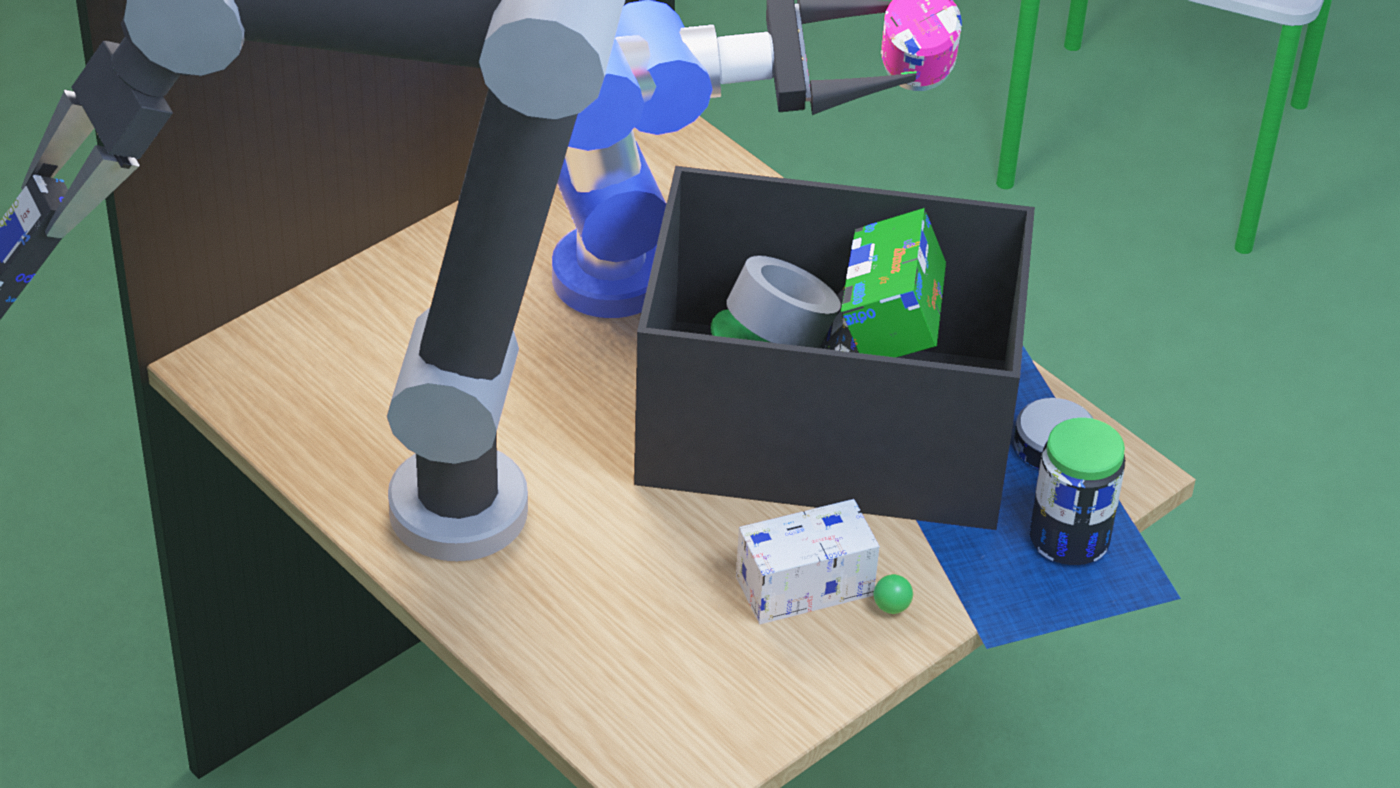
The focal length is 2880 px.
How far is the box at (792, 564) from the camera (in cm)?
290.0
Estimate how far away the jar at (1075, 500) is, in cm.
303.7
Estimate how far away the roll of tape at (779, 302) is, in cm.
299.2
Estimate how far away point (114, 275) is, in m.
4.27
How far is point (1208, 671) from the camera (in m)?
3.79
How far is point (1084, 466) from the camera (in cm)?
285.1
